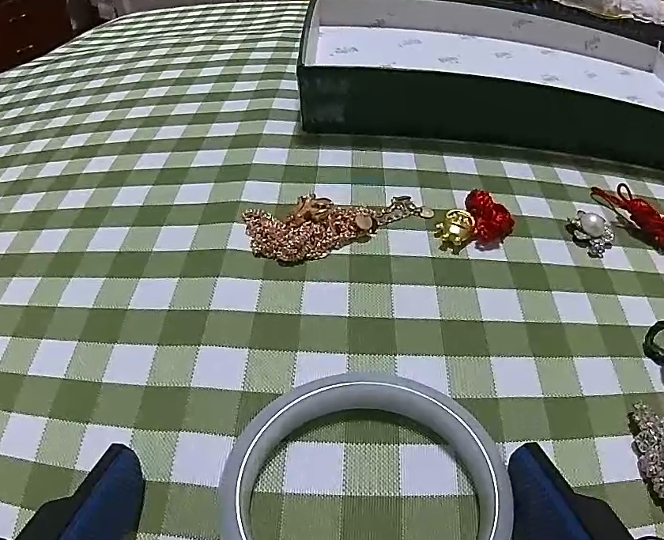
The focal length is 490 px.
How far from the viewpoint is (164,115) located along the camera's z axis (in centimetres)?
25.6

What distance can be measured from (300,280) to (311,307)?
12 mm

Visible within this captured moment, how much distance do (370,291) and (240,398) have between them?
0.183 ft

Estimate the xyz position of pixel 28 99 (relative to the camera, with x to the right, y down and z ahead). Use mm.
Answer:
(-223, -133, 297)

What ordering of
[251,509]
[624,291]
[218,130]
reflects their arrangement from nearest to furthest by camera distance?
[251,509] → [624,291] → [218,130]

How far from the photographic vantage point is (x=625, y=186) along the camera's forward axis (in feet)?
0.706

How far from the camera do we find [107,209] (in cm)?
19.2

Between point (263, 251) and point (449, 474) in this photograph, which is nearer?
point (449, 474)

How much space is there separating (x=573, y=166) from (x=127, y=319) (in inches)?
8.51

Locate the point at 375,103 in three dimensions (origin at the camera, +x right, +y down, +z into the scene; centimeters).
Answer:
(2.1, -7.9, 22.1)

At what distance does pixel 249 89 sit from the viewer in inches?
10.93

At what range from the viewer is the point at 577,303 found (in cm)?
15.7

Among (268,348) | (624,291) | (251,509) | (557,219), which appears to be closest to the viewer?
(251,509)

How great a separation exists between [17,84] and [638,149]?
0.449m

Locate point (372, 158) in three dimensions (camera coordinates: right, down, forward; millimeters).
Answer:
(19, -51, 219)

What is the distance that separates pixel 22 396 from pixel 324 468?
96mm

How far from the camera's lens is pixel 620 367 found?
13.7cm

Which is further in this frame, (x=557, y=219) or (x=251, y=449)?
(x=557, y=219)

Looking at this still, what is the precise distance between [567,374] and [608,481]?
0.121ft

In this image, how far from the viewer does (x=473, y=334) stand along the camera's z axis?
0.482ft

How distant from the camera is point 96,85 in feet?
0.984

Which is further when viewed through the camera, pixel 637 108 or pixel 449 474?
pixel 637 108

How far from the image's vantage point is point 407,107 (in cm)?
22.2
